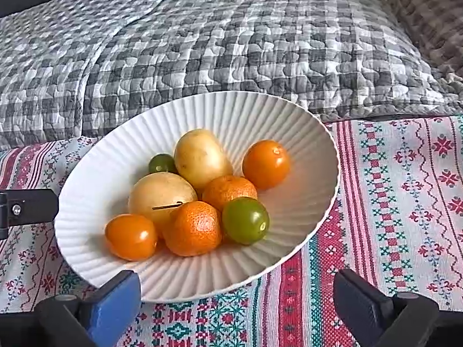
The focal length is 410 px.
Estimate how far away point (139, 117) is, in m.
0.357
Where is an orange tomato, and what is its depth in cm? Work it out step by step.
Location: (131, 236)
Edge pixels: (131, 214), (131, 260)
Apparent span = 260 - 214 = 46 px
Actual span ≈ 2.9 cm
Distance = focal length * actual span / apparent span = 410 * 2.9 / 46 = 25.8 cm
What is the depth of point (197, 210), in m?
0.246
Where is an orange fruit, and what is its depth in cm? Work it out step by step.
Location: (192, 233)
Edge pixels: (163, 232), (220, 225)
Apparent span = sqrt((220 - 163)^2 + (232 - 225)^2) = 57 px
Actual span ≈ 3.6 cm
Distance = focal length * actual span / apparent span = 410 * 3.6 / 57 = 25.9 cm
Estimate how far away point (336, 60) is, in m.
0.353
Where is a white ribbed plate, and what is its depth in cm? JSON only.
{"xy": [98, 186], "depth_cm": 31.6}
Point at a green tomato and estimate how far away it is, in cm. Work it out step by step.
Location: (244, 219)
Edge pixels: (234, 198), (256, 241)
Apparent span = sqrt((256 - 234)^2 + (241 - 198)^2) = 48 px
Actual span ≈ 2.9 cm
Distance = focal length * actual span / apparent span = 410 * 2.9 / 48 = 24.8 cm
